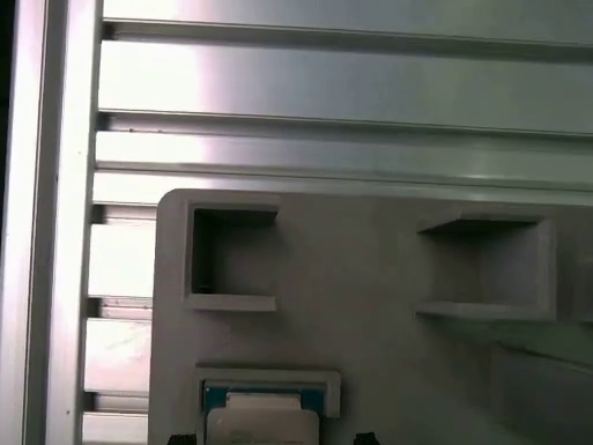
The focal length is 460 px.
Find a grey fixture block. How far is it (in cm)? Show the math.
Pixel: (495, 257)
Endpoints: (434, 265), (555, 265)
Span in the image = 555 − 434 = 121 px
Physical span ≈ 4.6 cm
Depth = focal length × physical span ÷ span in the image = 460 × 4.6 ÷ 121 = 17.5 cm
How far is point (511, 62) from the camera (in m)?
0.199
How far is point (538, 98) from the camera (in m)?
0.199
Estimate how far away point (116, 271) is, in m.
0.195
